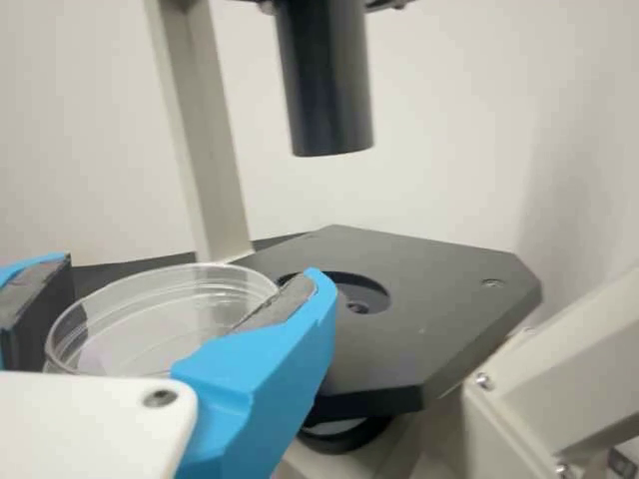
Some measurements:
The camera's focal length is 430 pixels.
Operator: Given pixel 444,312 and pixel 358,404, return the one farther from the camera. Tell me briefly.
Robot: That's pixel 444,312.
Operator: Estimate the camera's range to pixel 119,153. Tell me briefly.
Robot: Estimated at 103.3 centimetres.
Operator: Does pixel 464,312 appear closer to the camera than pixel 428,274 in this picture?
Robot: Yes
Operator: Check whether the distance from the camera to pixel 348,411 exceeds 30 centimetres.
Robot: No
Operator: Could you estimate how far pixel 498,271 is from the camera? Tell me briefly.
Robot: Depth: 26.6 centimetres.
